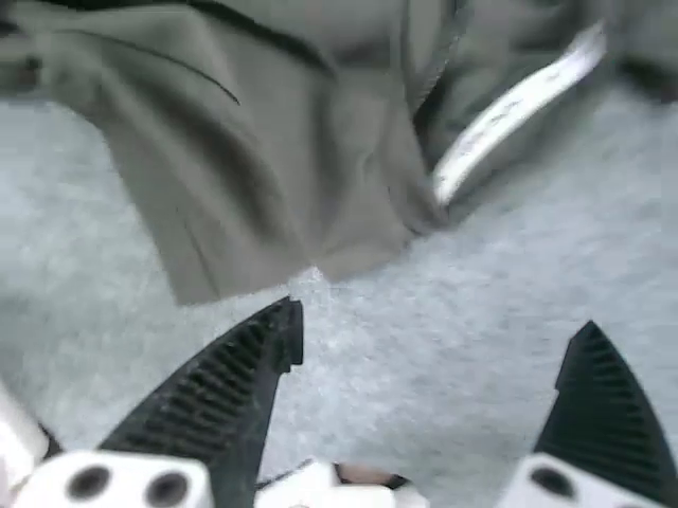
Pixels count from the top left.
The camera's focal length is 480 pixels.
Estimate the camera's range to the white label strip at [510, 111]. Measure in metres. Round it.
~0.18 m
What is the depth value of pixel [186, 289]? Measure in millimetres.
~225 mm
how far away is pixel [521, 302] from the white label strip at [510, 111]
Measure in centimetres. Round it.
~9 cm
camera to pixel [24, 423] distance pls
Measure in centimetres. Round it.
~25 cm
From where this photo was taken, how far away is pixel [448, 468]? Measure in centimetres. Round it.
~27 cm
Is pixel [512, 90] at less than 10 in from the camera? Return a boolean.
true
